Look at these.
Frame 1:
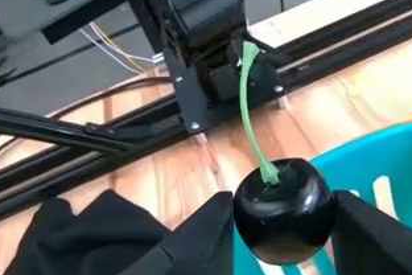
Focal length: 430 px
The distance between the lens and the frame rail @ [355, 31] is 56.6 centimetres.
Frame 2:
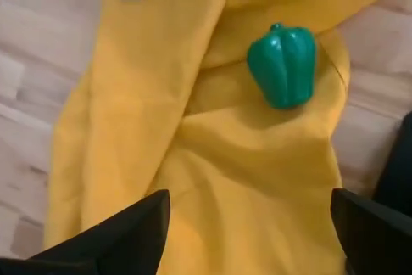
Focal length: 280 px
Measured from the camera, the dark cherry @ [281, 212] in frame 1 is 9.4 centimetres away.
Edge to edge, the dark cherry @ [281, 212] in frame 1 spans 2.4 centimetres.
